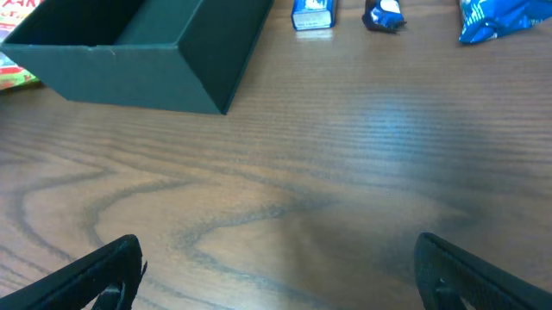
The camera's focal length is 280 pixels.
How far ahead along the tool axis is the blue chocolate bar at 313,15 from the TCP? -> Estimated 22.1 centimetres.
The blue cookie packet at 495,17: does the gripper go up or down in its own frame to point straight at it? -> In the end effector's frame, the vertical direction toward the blue cookie packet at 495,17 is up.
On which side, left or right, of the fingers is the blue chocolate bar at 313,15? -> I'm going with right.
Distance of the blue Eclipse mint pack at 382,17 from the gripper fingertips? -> Around 22.5 centimetres to the blue Eclipse mint pack at 382,17.
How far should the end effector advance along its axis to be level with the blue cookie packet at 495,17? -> That'd be 14.9 centimetres.
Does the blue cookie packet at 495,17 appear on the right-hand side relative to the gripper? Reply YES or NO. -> YES
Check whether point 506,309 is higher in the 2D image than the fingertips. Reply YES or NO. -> NO.
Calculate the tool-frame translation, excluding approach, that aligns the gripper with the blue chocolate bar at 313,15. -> To line the gripper up with the blue chocolate bar at 313,15 in its own frame, it should move 3.6 centimetres right and 8.1 centimetres up.
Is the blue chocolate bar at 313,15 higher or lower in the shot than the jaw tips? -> In the shot, the blue chocolate bar at 313,15 appears higher than the jaw tips.
